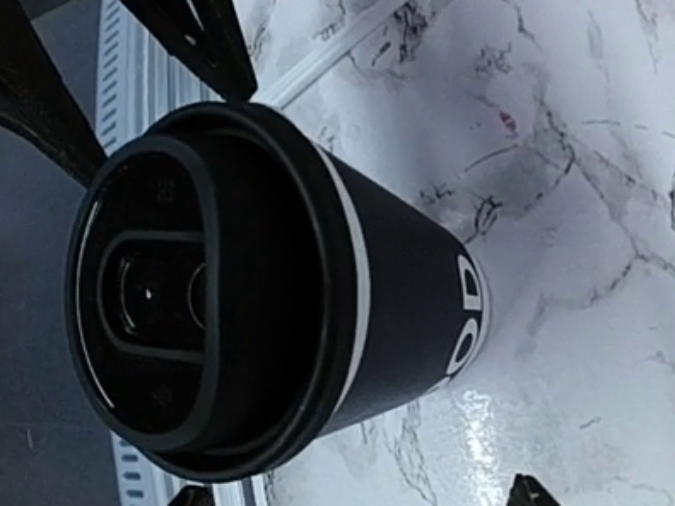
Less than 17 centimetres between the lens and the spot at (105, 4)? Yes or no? no
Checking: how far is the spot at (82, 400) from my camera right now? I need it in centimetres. From the viewpoint of this photo, the spot at (82, 400) is 35.8 centimetres away.
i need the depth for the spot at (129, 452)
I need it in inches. Relative to the camera, the spot at (129, 452) sits at a depth of 12.8 inches.
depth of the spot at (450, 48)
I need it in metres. The distance between the lens and the spot at (450, 48) is 0.228 metres.
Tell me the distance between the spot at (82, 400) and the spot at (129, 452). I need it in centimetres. The spot at (129, 452) lies at a distance from the spot at (82, 400) of about 5.9 centimetres.
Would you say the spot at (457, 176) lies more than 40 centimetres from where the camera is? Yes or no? no
